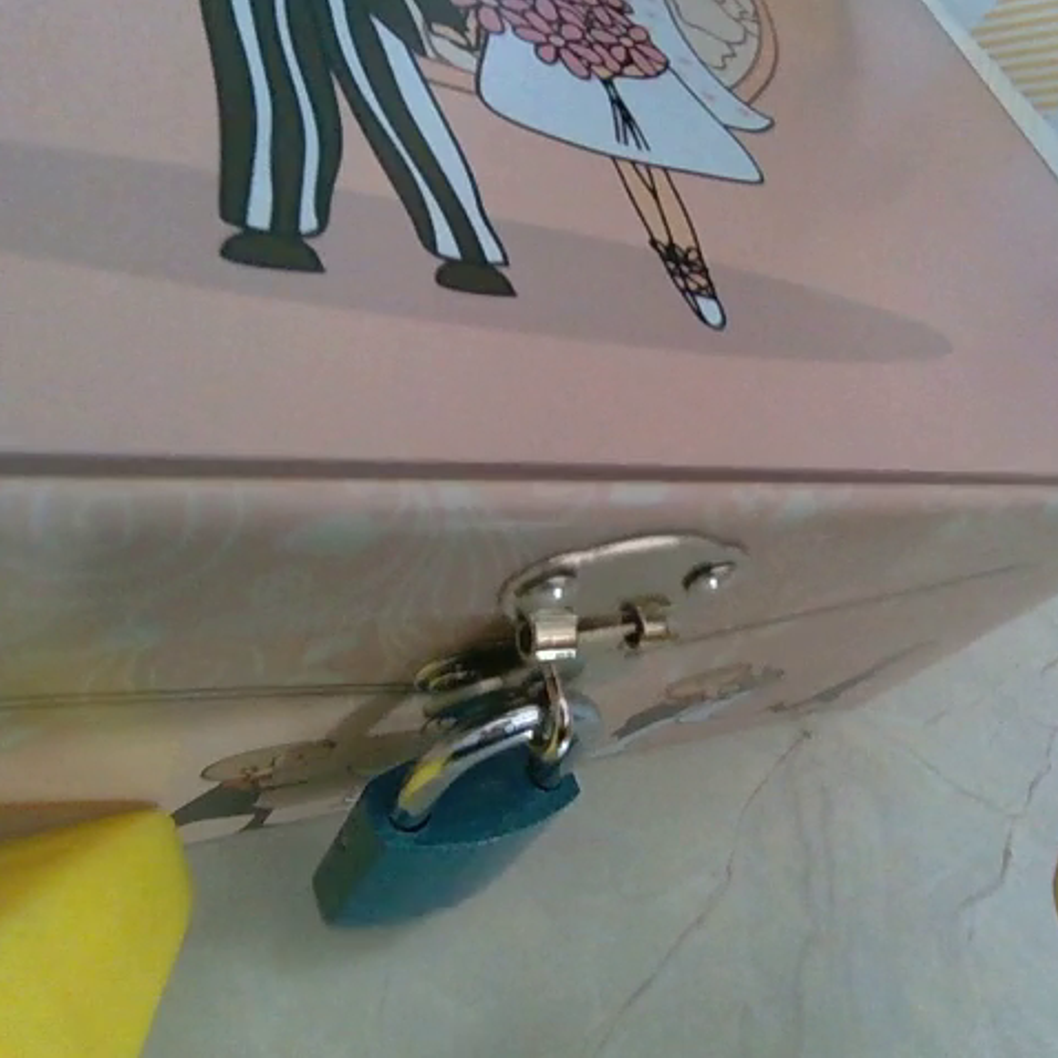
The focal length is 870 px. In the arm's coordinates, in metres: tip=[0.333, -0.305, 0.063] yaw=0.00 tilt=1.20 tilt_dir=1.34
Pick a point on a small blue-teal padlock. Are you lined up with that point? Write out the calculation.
Small blue-teal padlock: pixel (445, 833)
Spot straight below the gripper: (470, 948)
Error right in the picture ~ -0.016 m
Error up in the picture ~ 0.003 m
Picture right, in the arm's axes = (cos(yaw), sin(yaw)) = (cos(0.00), sin(0.00)) = (1.000, 0.000)
Picture up, in the arm's axes = (-sin(yaw), cos(yaw)) = (0.000, 1.000)
Move = error right * picture right + error up * picture up = -0.016 * (1.000, 0.000) + 0.003 * (0.000, 1.000) = (-0.016, 0.003) m
New position = tip + move = (0.333, -0.305) + (-0.016, 0.003) = (0.317, -0.302) m
Length of the move = sqrt((-0.016)**2 + 0.003**2) = 0.016 m
Lined up (within 0.02 m)? 0.016 < 0.02, so yes
